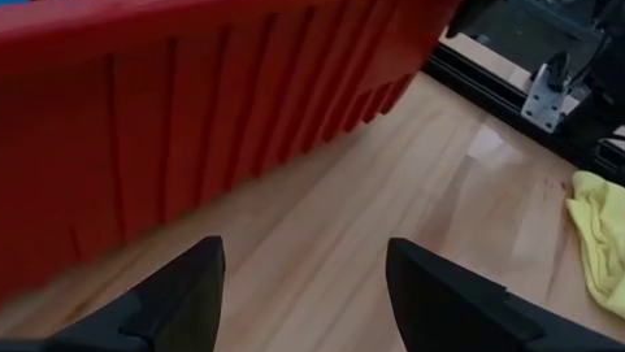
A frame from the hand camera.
| distance camera to the spot at pixel 94,43 | 0.150 meters |
| camera range to the spot at pixel 215,255 | 0.091 meters |
| depth of the spot at pixel 103,0 | 0.151 meters |
